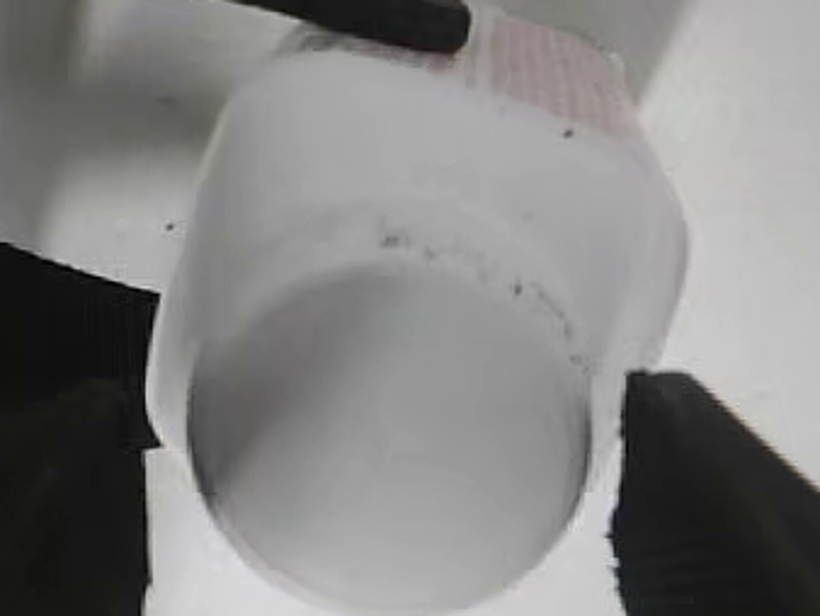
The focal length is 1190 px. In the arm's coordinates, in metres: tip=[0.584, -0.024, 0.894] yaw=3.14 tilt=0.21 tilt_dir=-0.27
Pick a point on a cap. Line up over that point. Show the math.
Cap: at (386, 437)
Spot straight below the gripper: (385, 465)
Error right in the picture: about 0.001 m
Error up in the picture: about 0.009 m
Picture right, in the arm's axes = (cos(yaw), sin(yaw)) = (cos(3.14), sin(3.14)) = (-1.000, 0.002)
Picture up, in the arm's axes = (-sin(yaw), cos(yaw)) = (-0.002, -1.000)
Move = error right * picture right + error up * picture up = 0.001 * (-1.000, 0.002) + 0.009 * (-0.002, -1.000) = (-0.001, -0.009) m
Goal = tip + move = (0.584, -0.024) + (-0.001, -0.009) = (0.583, -0.033) m
Distance to move = sqrt((-0.001)^2 + (-0.009)^2) = 0.009 m
Lined up before moving (within 0.02 m)? 0.009 < 0.02, so yes
